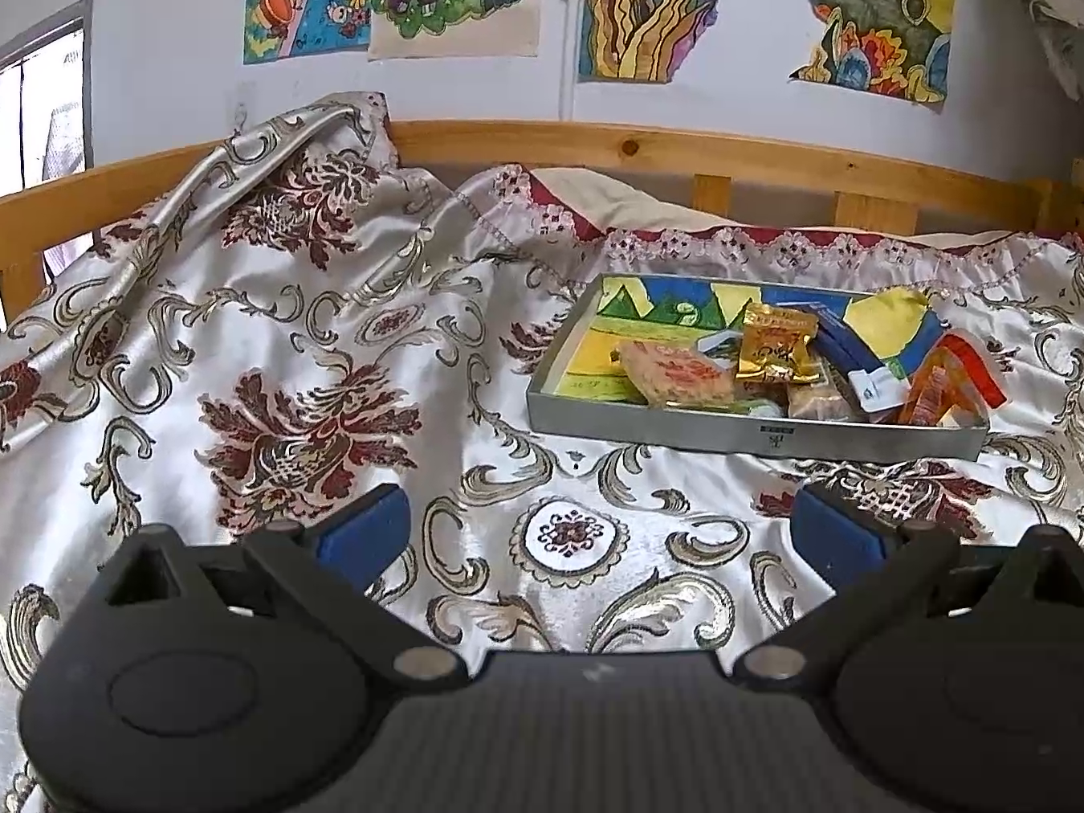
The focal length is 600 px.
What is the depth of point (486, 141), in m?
0.735
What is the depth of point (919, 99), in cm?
70.7
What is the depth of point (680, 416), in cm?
42.1
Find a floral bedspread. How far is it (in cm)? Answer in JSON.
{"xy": [291, 367], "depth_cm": 41.5}
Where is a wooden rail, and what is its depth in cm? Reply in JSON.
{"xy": [676, 158], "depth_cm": 72.3}
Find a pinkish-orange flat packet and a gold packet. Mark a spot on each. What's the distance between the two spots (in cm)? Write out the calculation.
Pinkish-orange flat packet: pixel (680, 373), depth: about 43.9 cm
Gold packet: pixel (776, 341), depth: about 45.4 cm
Gap in the image plane: about 8.2 cm
Depth gap = 45.4 - 43.9 = 1.5 cm
Straight-line distance = sqrt(gap in the image plane^2 + depth gap^2) = sqrt(8.2^2 + 1.5^2) = 8.3 cm
